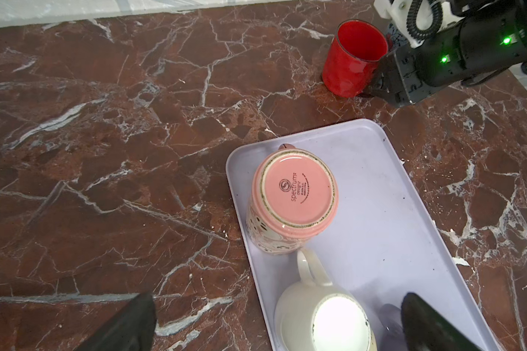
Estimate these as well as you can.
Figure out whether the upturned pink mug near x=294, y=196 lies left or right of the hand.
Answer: Right.
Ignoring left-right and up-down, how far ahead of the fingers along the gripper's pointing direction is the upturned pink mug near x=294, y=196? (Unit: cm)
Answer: Approx. 13.9 cm.
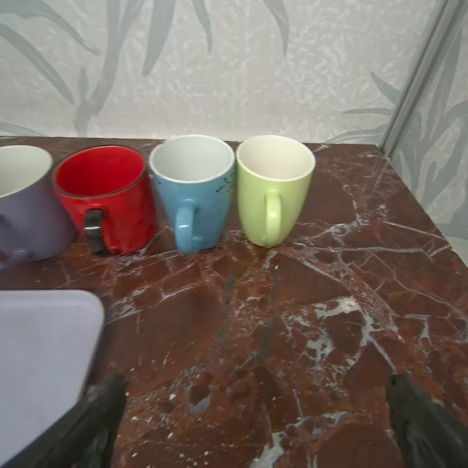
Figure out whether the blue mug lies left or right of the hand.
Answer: Left.
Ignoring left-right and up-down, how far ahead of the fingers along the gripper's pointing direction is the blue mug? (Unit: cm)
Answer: Approx. 16.9 cm.
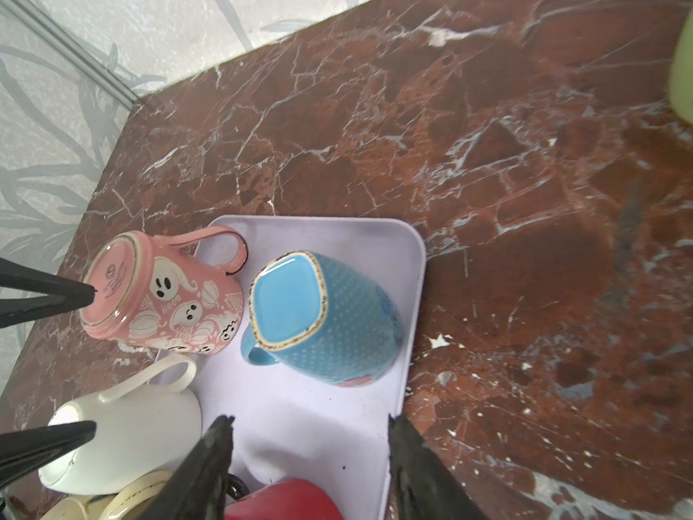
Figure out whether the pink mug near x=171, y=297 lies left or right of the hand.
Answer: Left.
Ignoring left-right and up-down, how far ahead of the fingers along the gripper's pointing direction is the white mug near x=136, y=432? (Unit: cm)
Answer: Approx. 9.4 cm.
